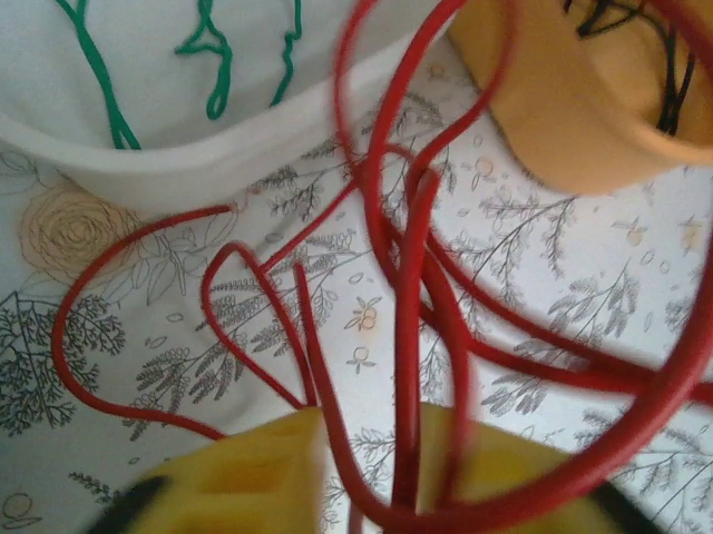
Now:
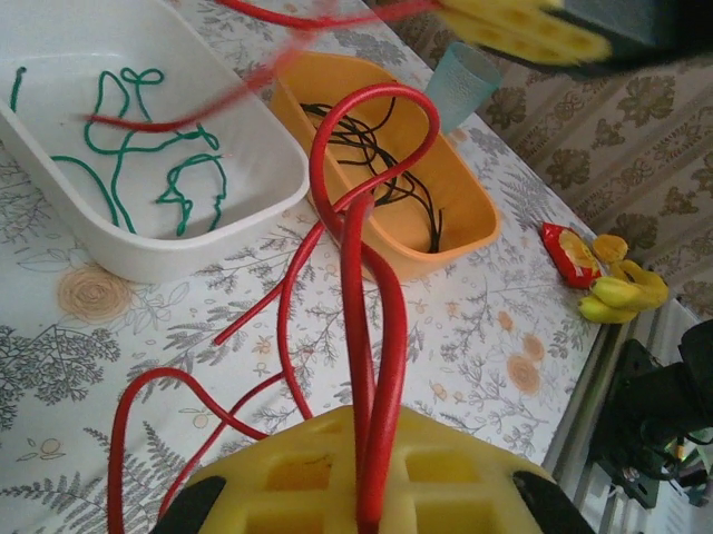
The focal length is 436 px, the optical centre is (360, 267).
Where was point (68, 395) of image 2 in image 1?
[43, 417]
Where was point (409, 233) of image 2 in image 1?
[626, 87]
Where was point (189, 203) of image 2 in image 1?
[236, 52]
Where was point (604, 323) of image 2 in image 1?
out of view
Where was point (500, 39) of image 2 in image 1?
moved
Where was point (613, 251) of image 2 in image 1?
out of view
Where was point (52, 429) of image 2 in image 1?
[19, 478]
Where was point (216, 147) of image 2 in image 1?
out of view
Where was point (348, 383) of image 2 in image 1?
[505, 379]
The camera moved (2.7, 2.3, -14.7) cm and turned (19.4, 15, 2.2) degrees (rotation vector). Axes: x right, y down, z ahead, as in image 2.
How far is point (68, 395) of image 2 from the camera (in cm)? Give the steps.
Same point in image 1: (43, 417)
Lens distortion: small
Without the rotation = (43, 417) rotated by (-19.4, -15, -2.2) degrees = (-299, 734)
Disparity in x = -299 − 68 = -367 px
Pixels from centre = -299 − 360 = -659 px
Depth = (focal length × move right − pixels from centre × move ahead) / disparity = (436 × 2.7 − (-659) × (-14.7)) / (-367) = (1177.2 − 9687.3) / (-367) = -8510.1 / (-367) = 23.2 cm
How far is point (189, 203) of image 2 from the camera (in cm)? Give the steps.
Same point in image 1: (236, 52)
Lens distortion: small
Without the rotation = (236, 52) rotated by (-19.4, -15, -2.2) degrees = (114, 209)
Disparity in x = 114 − 189 = -75 px
Pixels from centre = 114 − 360 = -246 px
Depth = (focal length × move right − pixels from centre × move ahead) / disparity = (436 × 2.7 − (-246) × (-14.7)) / (-75) = (1177.2 − 3616.2) / (-75) = -2439 / (-75) = 32.5 cm
